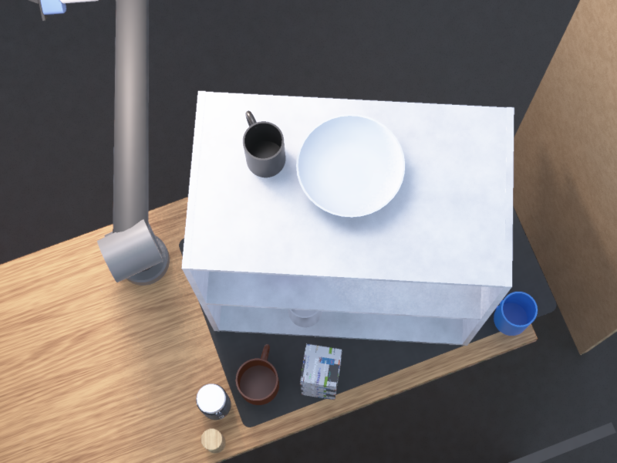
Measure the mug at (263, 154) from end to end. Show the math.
Real size ~ 9.3 cm
Edges: (263, 121), (263, 177)
Apparent size = 177 - 121 = 56 px
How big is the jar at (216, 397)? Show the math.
Real size ~ 6.1 cm
Edges: (202, 412), (225, 390)
Apparent size = sqrt((225 - 202)**2 + (412 - 390)**2) = 32 px
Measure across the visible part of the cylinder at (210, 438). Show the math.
Real size ~ 5.0 cm
Edges: (204, 432), (222, 450)
Apparent size = sqrt((222 - 204)**2 + (450 - 432)**2) = 25 px
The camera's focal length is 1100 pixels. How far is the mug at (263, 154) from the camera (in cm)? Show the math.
Depth = focal length * real size / apparent size = 1100 * 9.3 / 56 = 182.7 cm
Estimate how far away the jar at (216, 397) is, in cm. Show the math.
Depth = focal length * real size / apparent size = 1100 * 6.1 / 32 = 209.7 cm
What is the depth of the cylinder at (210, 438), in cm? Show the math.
Depth = focal length * real size / apparent size = 1100 * 5.0 / 25 = 220.0 cm
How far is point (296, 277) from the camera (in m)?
2.02
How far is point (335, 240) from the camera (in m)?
1.76
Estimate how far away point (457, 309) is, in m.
2.00
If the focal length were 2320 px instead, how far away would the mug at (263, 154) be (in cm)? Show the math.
Depth = focal length * real size / apparent size = 2320 * 9.3 / 56 = 385.3 cm
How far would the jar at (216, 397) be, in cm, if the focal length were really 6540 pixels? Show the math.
Depth = focal length * real size / apparent size = 6540 * 6.1 / 32 = 1246.7 cm
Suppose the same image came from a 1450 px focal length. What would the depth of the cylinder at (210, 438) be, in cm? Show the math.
Depth = focal length * real size / apparent size = 1450 * 5.0 / 25 = 290.0 cm
